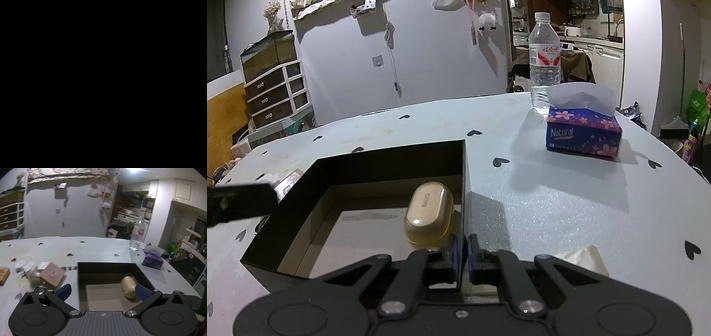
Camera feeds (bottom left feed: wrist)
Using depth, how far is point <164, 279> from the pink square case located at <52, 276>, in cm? Approx. 46.2 cm
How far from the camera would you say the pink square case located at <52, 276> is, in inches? Approx. 10.2 in
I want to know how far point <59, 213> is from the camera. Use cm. Approx. 95.5 cm
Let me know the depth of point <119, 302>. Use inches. Approx. 10.1 in
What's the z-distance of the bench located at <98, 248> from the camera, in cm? Approx. 52.9 cm
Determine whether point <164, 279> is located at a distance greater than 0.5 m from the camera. No
